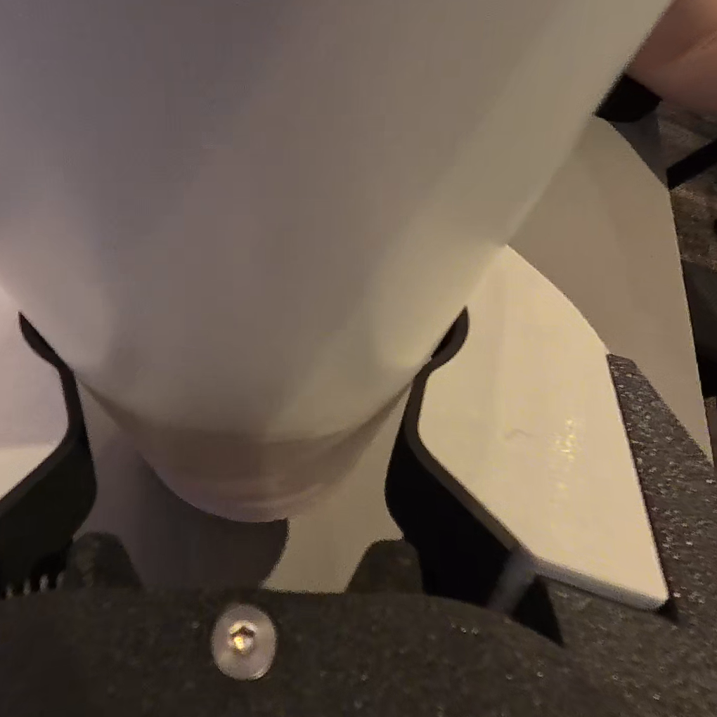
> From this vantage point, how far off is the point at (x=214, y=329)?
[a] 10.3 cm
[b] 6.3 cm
[b]
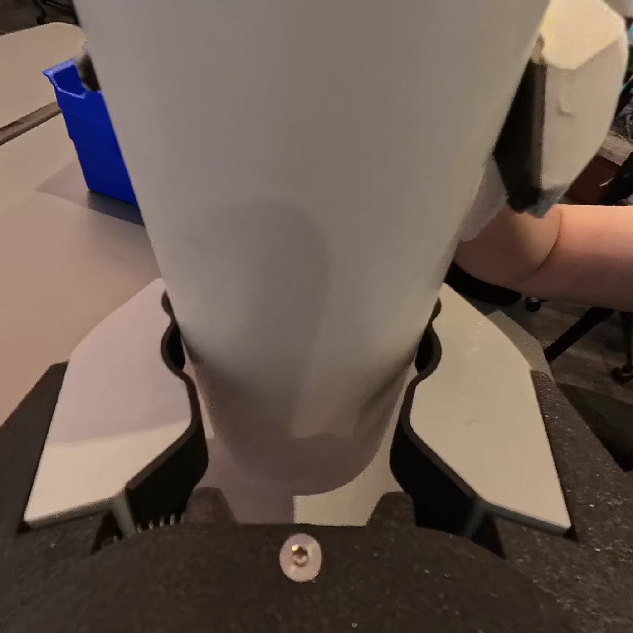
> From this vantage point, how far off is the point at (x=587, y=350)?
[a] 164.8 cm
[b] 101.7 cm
[a]
